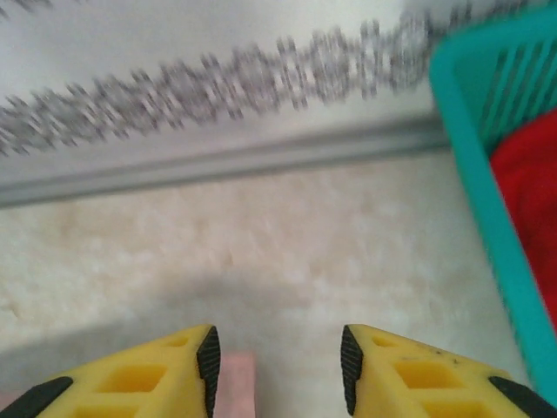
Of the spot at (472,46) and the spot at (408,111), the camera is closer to the spot at (472,46).
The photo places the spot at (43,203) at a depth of 38 cm.
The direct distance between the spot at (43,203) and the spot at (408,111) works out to 39 cm.
